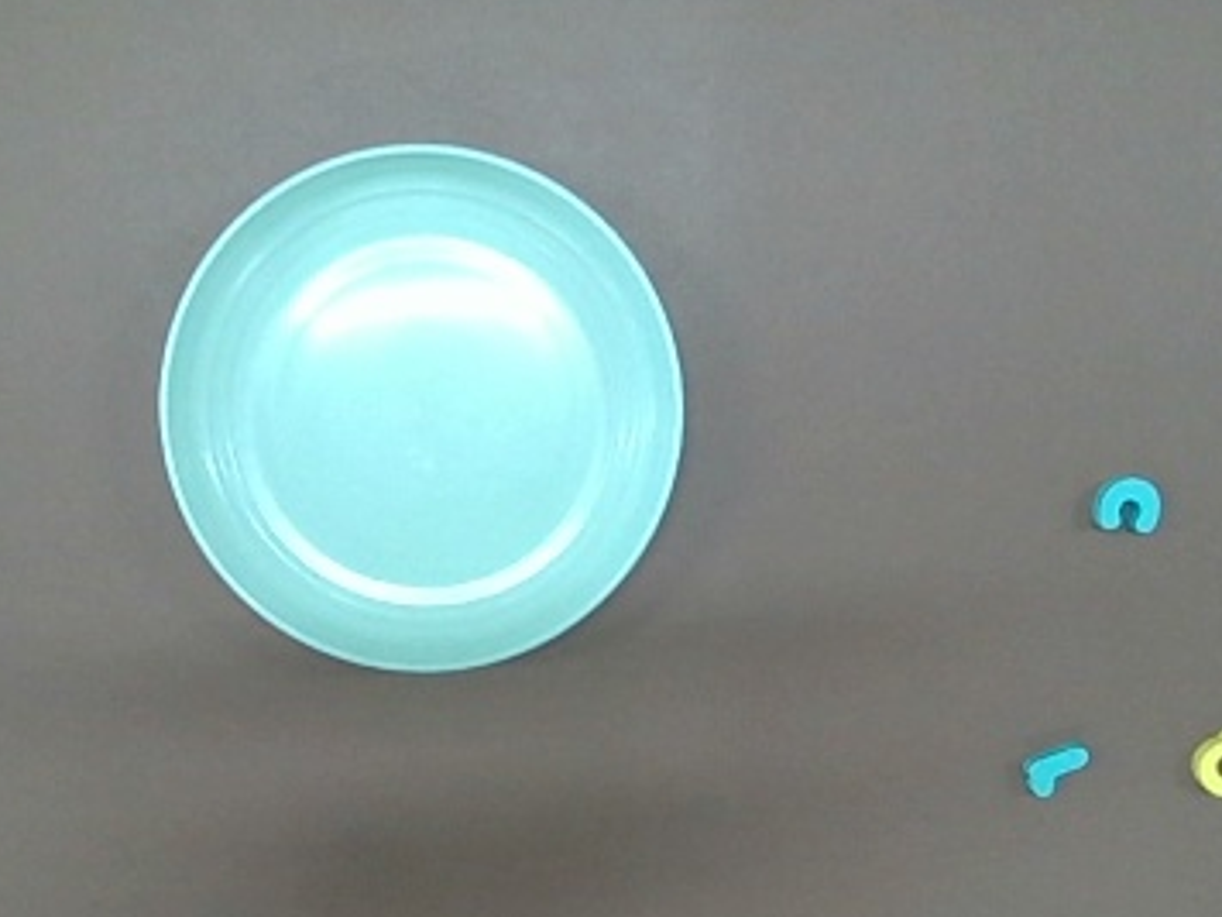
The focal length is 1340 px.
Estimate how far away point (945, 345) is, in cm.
52.4
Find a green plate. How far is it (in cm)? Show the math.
Position in the image: (420, 396)
Opposite edges: (422, 145), (422, 671)
Span in pixels = 671 - 145 = 526 px
Physical span ~ 19.8 cm
Distance from the camera = focal length * physical span / span in pixels = 1340 * 19.8 / 526 = 50.4 cm
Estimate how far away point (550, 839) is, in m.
0.560
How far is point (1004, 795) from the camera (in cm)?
55.9
